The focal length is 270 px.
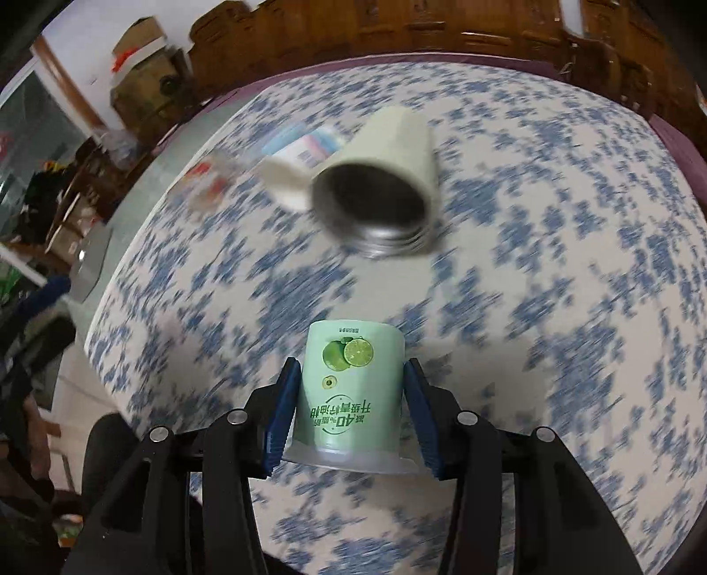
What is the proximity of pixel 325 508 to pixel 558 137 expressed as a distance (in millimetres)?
466

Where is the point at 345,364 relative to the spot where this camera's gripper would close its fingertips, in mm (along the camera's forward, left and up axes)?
(-25, 4, 11)

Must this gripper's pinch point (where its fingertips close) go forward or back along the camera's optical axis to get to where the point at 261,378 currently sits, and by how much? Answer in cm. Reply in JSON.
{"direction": "forward", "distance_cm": 7.2}

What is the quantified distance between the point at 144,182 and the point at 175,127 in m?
1.03

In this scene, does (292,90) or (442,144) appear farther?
(292,90)

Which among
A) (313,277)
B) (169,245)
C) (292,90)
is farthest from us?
(292,90)

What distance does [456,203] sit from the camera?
224 millimetres

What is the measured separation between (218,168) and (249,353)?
0.890 feet

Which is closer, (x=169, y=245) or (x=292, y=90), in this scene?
(x=169, y=245)

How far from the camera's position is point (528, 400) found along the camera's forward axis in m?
0.14

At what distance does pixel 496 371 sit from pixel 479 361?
14 mm

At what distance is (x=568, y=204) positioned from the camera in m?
0.19

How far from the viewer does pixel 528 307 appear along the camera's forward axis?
0.17 metres

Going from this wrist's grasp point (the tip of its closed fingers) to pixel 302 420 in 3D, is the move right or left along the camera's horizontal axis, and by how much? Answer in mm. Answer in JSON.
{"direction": "left", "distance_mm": 21}

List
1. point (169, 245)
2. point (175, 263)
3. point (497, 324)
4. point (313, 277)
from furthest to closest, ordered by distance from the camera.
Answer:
point (169, 245), point (175, 263), point (313, 277), point (497, 324)

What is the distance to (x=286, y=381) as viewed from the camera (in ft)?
0.33

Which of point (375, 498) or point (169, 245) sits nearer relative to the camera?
point (375, 498)

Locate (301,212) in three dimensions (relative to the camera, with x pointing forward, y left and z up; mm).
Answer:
(270, 53, 90)

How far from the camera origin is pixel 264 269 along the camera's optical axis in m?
0.25

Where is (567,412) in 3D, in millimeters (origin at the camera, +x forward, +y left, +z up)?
(128, -145, -77)

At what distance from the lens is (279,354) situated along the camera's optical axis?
0.21 m

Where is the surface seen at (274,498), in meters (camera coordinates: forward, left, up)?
(0.155, 0.057, -0.147)

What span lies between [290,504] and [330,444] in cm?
11.5

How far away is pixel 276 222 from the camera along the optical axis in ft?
0.91

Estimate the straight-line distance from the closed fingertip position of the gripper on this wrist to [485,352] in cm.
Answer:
9.5

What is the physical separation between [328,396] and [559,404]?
15.5cm

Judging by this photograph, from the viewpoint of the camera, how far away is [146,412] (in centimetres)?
21.8
